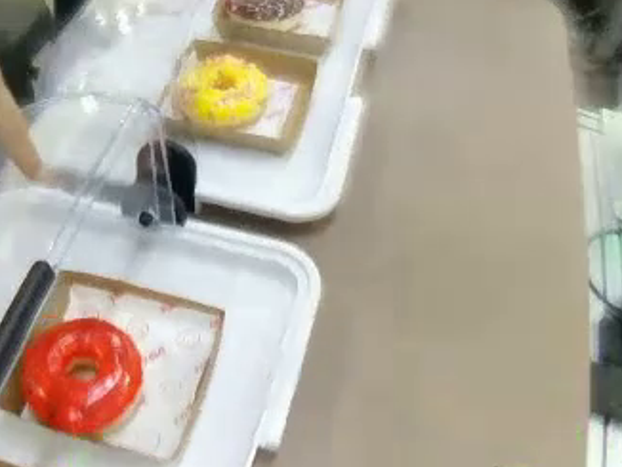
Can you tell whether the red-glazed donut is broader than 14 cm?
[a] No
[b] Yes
a

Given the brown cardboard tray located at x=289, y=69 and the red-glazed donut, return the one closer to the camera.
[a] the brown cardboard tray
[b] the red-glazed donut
b

